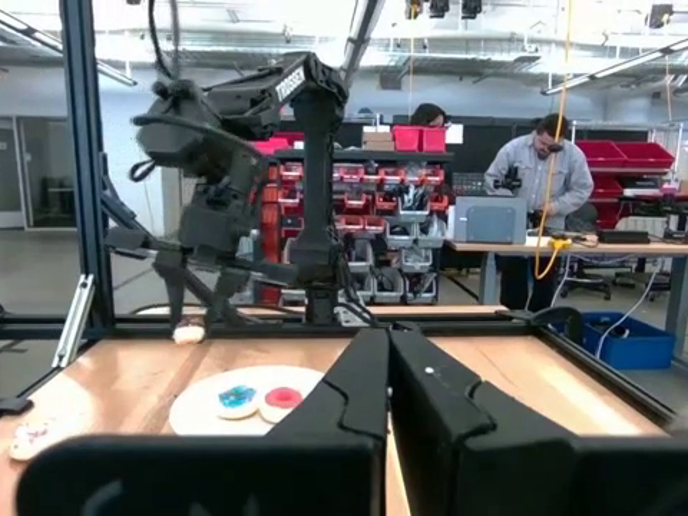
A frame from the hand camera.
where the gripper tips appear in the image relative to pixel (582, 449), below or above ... above
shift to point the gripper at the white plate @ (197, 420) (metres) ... left 0.16, then down 0.28
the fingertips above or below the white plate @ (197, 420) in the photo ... above
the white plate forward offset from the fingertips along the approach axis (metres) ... 0.30
